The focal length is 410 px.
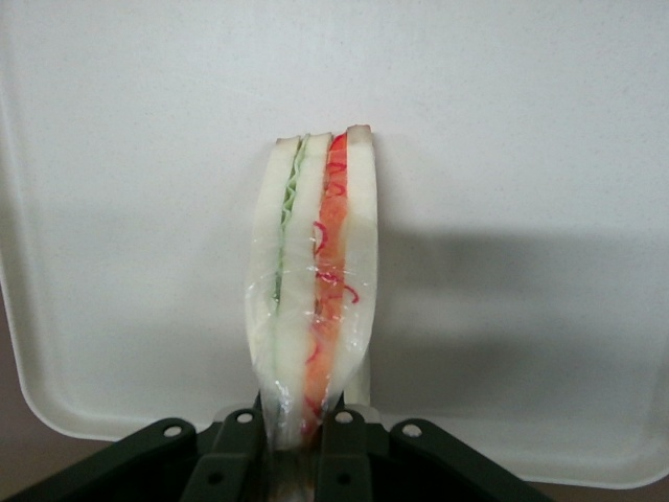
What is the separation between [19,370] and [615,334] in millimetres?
342

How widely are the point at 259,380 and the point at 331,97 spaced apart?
13.5 cm

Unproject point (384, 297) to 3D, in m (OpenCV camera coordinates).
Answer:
(0.025, 0.022, 0.218)

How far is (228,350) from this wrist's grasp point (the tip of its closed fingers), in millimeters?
89

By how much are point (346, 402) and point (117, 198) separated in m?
0.171

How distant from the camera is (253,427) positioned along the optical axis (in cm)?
11.3

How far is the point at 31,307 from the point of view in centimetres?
24.2

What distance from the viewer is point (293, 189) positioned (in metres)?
0.171

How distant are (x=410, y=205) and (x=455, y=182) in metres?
0.024

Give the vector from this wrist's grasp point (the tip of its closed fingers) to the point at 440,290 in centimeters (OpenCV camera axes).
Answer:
(6.7, -3.5, 5.0)

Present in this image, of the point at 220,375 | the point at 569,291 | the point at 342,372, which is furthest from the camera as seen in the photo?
the point at 220,375

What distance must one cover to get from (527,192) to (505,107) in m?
0.042

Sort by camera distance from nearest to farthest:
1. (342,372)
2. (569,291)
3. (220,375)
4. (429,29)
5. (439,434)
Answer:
1. (439,434)
2. (342,372)
3. (429,29)
4. (569,291)
5. (220,375)

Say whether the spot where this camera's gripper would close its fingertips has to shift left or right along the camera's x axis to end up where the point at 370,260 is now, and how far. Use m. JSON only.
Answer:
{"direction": "right", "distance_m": 0.024}

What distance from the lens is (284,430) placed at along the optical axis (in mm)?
123

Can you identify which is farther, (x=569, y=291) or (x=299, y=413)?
(x=569, y=291)

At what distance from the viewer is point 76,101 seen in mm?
209

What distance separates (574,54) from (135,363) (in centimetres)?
28.4

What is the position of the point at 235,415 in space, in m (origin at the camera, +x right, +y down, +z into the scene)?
(-0.030, 0.046, 0.118)

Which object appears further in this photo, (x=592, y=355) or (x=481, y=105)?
(x=592, y=355)

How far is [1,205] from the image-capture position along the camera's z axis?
8.93 inches

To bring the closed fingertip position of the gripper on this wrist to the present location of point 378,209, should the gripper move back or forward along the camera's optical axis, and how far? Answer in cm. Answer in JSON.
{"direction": "forward", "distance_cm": 4.3}

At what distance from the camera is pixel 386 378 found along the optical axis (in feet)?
0.753

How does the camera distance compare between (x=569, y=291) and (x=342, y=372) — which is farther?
(x=569, y=291)

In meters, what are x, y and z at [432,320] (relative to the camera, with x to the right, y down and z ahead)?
(0.051, 0.034, 0.218)

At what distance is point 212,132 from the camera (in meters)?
0.206

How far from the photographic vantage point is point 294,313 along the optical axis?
0.141 m
